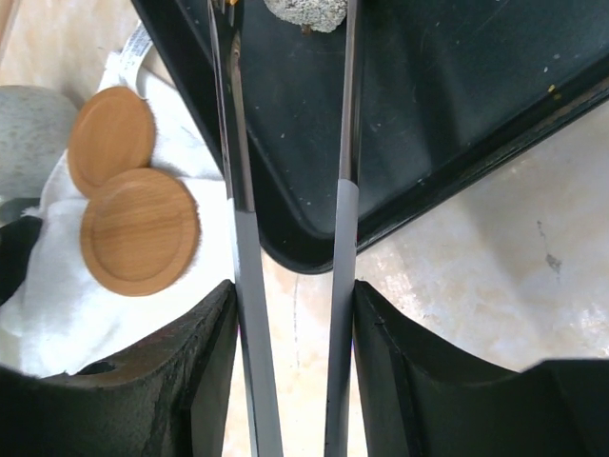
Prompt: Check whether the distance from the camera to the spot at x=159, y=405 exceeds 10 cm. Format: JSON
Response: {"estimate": false}

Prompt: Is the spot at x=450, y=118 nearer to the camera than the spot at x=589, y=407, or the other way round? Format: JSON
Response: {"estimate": "spot at x=589, y=407"}

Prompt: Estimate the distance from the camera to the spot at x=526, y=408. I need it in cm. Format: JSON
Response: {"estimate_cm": 4.1}

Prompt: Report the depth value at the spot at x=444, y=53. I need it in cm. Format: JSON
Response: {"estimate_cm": 17.6}

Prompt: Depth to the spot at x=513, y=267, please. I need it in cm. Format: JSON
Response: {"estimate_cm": 17.6}

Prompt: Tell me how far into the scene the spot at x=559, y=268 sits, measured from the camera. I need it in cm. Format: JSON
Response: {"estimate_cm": 16.5}

